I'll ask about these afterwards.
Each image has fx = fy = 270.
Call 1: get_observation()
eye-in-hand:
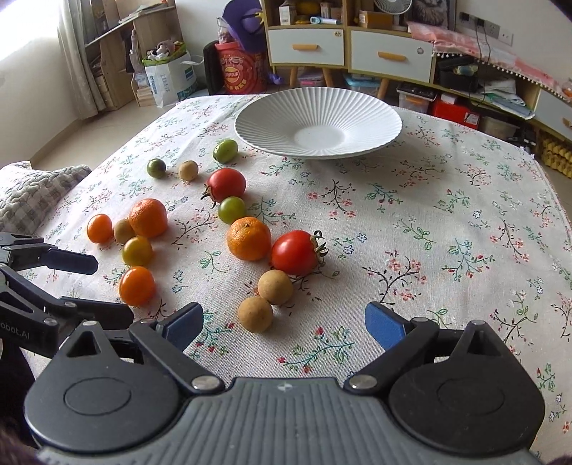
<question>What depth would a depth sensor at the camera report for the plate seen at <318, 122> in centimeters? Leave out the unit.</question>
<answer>35.0</answer>
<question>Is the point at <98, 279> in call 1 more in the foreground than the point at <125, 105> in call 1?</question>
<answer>yep</answer>
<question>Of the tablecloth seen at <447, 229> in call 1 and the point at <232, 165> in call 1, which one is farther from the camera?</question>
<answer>point at <232, 165> in call 1</answer>
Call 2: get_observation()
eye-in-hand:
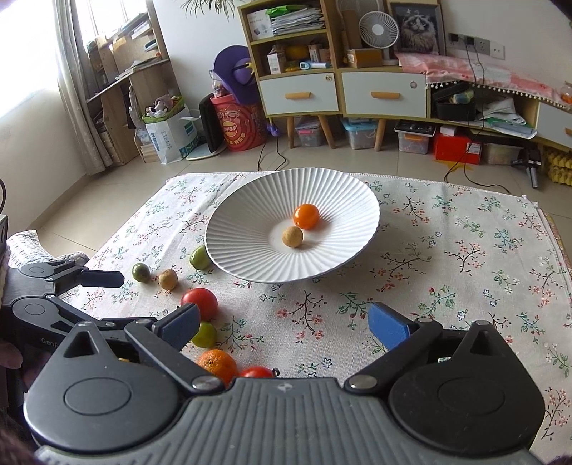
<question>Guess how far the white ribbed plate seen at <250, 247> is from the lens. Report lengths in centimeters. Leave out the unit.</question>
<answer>31.7</answer>
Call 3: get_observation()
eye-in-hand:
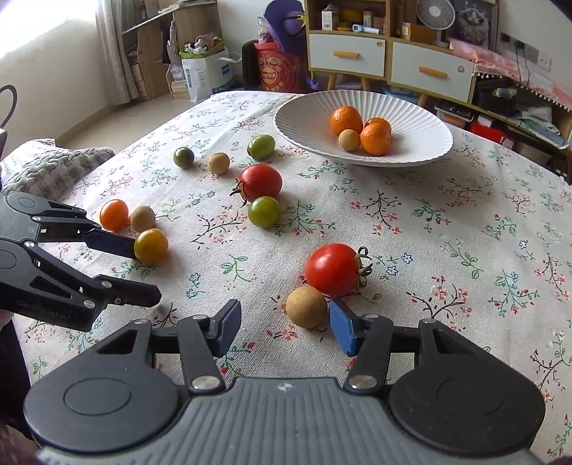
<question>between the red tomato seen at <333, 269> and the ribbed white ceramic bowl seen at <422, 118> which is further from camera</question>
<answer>ribbed white ceramic bowl</answer>
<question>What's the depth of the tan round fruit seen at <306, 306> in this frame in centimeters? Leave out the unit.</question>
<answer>15.8</answer>
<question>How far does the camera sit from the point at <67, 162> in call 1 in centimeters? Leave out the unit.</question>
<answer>124.9</answer>
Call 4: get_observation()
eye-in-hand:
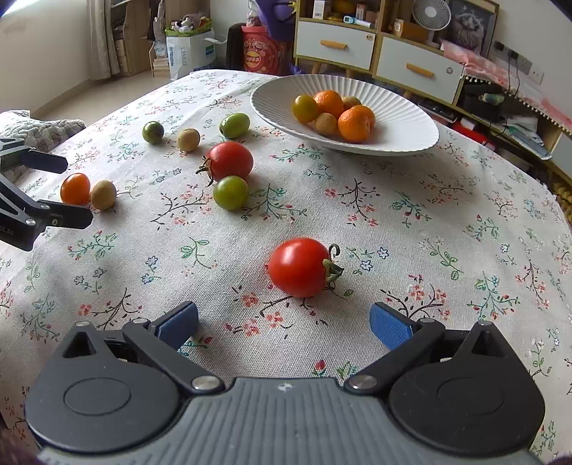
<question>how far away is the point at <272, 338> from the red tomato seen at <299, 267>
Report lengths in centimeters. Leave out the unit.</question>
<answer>4.3</answer>
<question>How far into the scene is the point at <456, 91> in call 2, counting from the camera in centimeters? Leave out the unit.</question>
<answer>75.7</answer>
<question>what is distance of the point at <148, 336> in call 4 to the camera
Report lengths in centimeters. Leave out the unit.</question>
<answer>7.4</answer>
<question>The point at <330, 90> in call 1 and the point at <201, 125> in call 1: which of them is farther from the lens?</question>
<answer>point at <201, 125> in call 1</answer>
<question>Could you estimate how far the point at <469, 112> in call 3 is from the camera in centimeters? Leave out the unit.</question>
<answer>84.9</answer>
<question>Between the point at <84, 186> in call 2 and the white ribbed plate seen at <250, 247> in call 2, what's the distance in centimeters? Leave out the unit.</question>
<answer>240.0</answer>
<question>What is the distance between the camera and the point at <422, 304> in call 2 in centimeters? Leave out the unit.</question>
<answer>23.2</answer>
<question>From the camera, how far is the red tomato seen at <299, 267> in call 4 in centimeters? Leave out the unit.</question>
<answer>14.7</answer>
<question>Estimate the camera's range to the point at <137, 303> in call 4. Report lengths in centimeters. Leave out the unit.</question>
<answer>15.1</answer>
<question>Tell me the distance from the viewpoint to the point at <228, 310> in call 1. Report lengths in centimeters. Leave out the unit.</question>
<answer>19.7</answer>
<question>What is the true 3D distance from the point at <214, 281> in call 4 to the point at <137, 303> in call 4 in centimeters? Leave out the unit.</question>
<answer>5.4</answer>
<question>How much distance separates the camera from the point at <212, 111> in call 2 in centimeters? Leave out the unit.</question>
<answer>131.4</answer>
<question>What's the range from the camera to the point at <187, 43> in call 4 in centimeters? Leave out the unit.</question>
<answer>113.7</answer>
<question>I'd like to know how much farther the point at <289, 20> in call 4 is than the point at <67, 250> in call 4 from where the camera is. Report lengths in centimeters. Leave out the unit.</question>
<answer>77.5</answer>
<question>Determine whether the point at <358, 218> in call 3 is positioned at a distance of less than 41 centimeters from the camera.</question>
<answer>yep</answer>
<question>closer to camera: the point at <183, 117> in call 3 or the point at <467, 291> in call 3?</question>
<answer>point at <467, 291> in call 3</answer>
